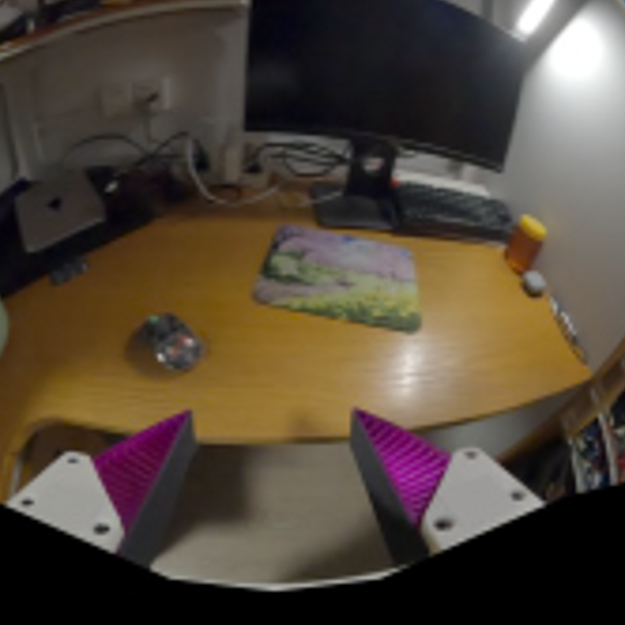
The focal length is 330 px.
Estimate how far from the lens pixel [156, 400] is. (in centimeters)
35.4 cm
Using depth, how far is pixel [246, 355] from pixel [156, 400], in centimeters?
13.1 cm
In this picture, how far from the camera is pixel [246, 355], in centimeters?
42.2 cm
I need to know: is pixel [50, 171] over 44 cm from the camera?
yep
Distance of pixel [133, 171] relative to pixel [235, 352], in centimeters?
59.0 cm
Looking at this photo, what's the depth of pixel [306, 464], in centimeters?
113.0 cm
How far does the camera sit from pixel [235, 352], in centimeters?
42.2 cm
